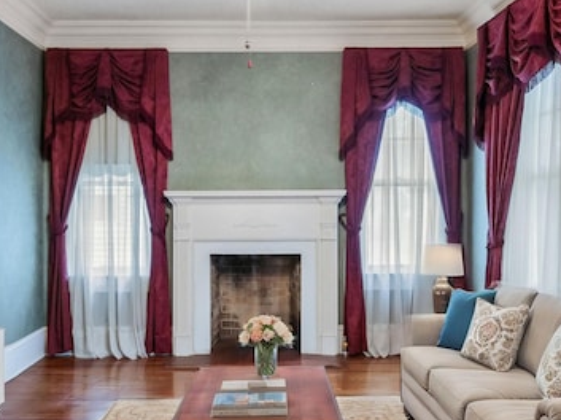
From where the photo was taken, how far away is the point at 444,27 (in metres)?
6.15

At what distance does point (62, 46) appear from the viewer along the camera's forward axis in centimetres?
639

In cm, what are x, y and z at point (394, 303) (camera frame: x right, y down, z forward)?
(113, 91, 620)

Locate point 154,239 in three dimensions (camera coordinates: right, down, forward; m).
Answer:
(-1.20, 0.29, 6.25)

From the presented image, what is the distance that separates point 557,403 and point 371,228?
4.11m

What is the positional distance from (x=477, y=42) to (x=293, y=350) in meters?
3.37

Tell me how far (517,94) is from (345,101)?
5.84 feet

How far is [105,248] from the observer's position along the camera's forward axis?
20.8 ft

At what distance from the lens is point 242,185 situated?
6344 mm

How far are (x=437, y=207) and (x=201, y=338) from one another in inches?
104

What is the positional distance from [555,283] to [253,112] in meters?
3.31

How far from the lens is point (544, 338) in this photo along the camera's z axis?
11.4 ft

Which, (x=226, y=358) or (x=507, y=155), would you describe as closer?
(x=507, y=155)

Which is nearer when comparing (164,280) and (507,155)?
(507,155)

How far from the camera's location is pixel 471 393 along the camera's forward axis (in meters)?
3.04

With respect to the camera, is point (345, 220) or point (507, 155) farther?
point (345, 220)

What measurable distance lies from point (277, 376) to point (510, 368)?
1.35m

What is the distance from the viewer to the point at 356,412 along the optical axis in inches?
173

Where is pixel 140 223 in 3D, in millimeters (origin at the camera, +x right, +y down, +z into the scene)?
(-1348, 134, 6322)

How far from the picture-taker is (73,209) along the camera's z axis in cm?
638

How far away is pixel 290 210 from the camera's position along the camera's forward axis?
20.3ft
